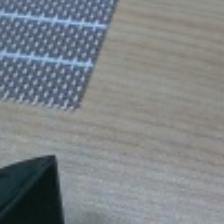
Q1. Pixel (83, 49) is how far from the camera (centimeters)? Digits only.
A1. 13.1

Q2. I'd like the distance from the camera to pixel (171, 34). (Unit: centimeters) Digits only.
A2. 12.8

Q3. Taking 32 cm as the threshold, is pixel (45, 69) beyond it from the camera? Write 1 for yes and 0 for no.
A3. 0

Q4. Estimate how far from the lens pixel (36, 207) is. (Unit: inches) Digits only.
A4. 3.2

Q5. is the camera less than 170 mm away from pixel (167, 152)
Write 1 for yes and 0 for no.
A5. 1

